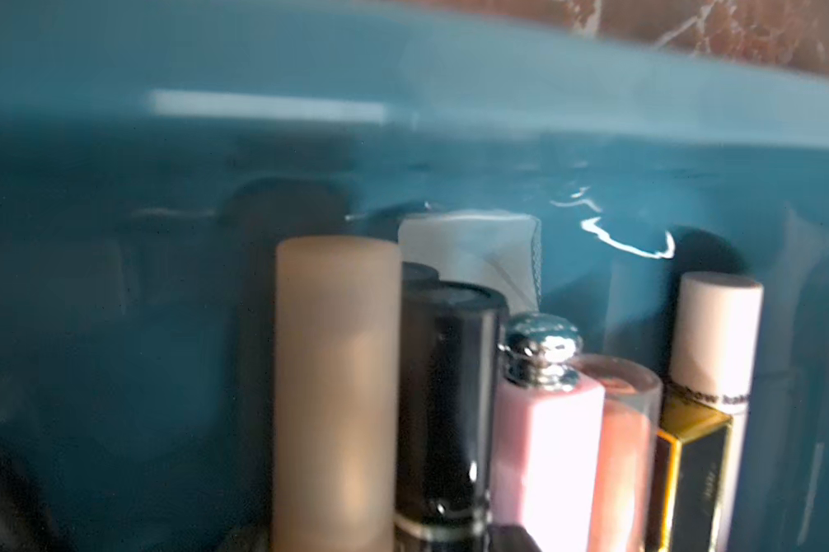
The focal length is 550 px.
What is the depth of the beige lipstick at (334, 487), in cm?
9.0
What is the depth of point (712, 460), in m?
0.13
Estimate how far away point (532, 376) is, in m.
0.11
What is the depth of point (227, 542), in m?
0.09
